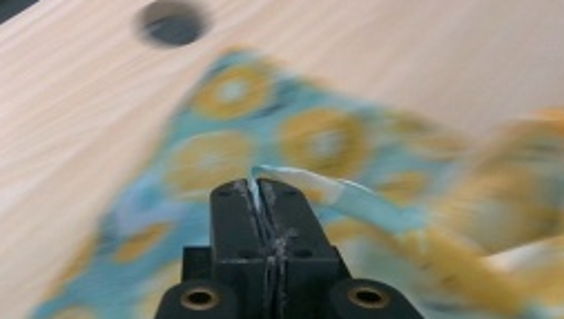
Estimate the distance from the camera to the surface at [302, 112].
Answer: 25.8 centimetres.
Determine whether the surface at [146, 101] or the surface at [284, 32] is closer to the camera.
Answer: The surface at [146, 101].
The surface at [317, 152] or the surface at [105, 264]: which one is nearer the camera?
Answer: The surface at [105, 264].
